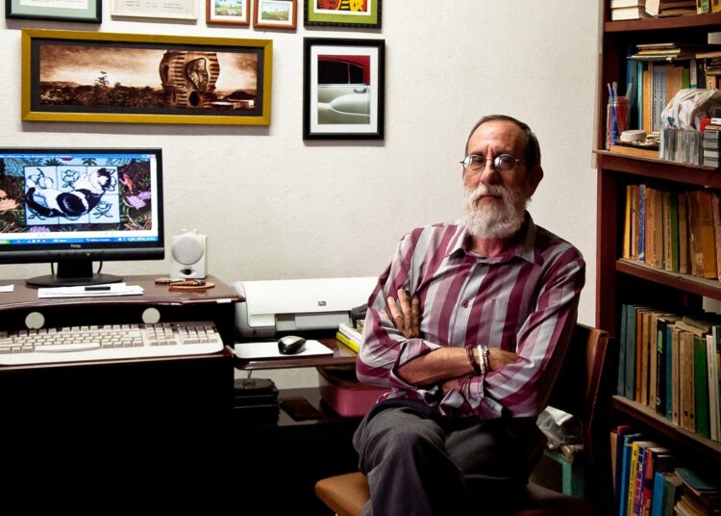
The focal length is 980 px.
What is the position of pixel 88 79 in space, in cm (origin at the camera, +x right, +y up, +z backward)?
(-83, 55, -302)

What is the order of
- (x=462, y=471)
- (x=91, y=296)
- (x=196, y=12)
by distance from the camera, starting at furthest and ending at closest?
(x=196, y=12)
(x=91, y=296)
(x=462, y=471)

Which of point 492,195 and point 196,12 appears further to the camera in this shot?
point 196,12

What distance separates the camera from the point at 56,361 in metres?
2.34

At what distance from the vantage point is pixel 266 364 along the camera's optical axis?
8.61 feet

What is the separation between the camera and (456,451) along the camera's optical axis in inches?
86.3

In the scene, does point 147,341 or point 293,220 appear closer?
point 147,341

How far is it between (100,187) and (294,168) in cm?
72

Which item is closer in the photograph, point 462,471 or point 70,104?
point 462,471

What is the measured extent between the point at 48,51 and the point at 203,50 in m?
0.47

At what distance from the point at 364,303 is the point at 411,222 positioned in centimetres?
52

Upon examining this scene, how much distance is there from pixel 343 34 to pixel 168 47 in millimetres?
580

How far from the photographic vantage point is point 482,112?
3438mm

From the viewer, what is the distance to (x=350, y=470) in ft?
9.77

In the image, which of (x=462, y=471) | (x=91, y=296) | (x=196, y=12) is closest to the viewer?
(x=462, y=471)

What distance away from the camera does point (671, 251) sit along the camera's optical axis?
2.67m

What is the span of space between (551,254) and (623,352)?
661 millimetres

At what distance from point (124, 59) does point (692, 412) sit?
1.95 meters

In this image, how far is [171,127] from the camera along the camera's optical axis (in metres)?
3.12

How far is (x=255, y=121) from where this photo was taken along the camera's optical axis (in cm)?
319

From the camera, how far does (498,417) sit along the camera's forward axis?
219cm

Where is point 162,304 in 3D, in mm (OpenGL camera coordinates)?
(-531, -125, -2641)

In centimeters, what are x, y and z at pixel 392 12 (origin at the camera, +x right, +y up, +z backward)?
(11, 82, -329)
